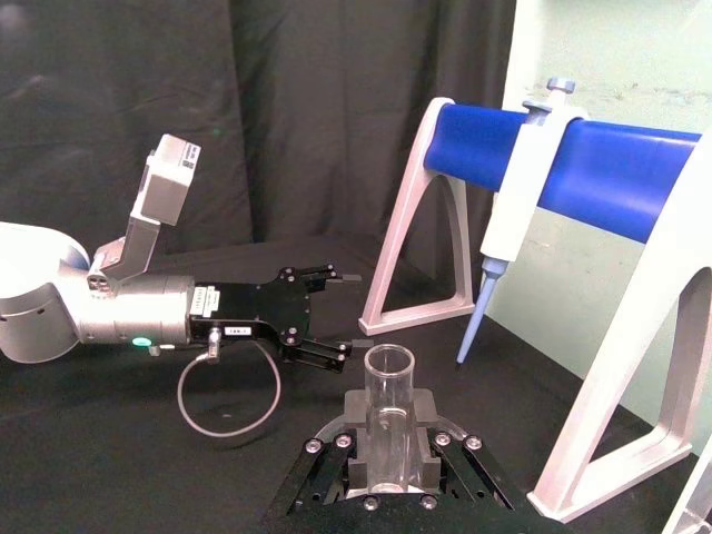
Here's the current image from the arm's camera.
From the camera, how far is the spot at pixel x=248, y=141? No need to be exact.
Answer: about 746 mm
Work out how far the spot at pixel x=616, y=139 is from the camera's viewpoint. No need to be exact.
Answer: about 296 mm
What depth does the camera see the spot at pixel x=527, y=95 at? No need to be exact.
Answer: about 823 mm
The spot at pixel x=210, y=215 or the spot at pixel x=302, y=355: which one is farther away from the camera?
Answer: the spot at pixel x=210, y=215
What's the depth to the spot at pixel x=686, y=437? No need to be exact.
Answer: about 365 mm
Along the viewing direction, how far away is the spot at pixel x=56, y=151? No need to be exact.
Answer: about 628 mm
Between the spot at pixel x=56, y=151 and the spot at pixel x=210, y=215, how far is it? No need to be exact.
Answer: about 238 mm
